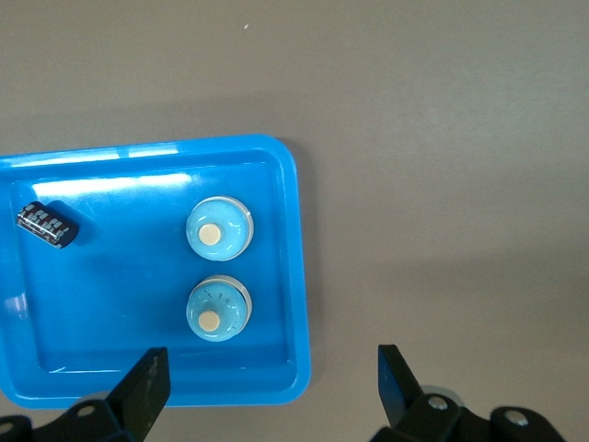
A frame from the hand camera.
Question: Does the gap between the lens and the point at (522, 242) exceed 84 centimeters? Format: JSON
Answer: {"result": false}

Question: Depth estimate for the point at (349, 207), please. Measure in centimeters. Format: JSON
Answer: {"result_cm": 35.1}

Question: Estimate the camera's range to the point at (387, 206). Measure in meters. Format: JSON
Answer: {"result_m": 0.348}

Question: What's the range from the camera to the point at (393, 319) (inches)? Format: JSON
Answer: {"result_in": 14.3}

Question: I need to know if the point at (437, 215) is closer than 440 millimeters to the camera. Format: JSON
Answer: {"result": true}

